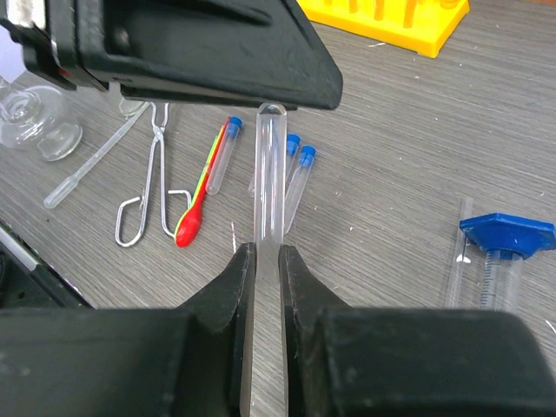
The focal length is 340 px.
Q: What's the distance to the spot at pixel column 381, row 49 from the camera position? In meters, please. Tell me briefly.
A: The depth is 0.355 m.
Q: Let me know the depth of the spot at pixel column 432, row 262. In meters, please. Tell me briefly.
A: Around 0.251 m.
Q: Please verify whether the lens is less than 0.041 m from the spot at pixel column 367, row 396.
A: yes
Q: Which one's further back, the spot at pixel column 493, row 160 or the spot at pixel column 334, row 100? Tell me briefly.
A: The spot at pixel column 493, row 160 is farther.
Q: What's the depth of the spot at pixel column 186, row 347 in this frame? In meters, please. Tell me briefly.
A: It's 0.043 m away.
Q: In this picture, how far from the camera is the spot at pixel column 141, row 203? In meters, please. Tell me briefly.
A: About 0.329 m from the camera.
Q: Give me the direct distance from the spot at pixel column 493, row 160 to the spot at pixel column 141, row 203. In meters, please. Tell me briefly.
A: That's roughly 0.313 m.
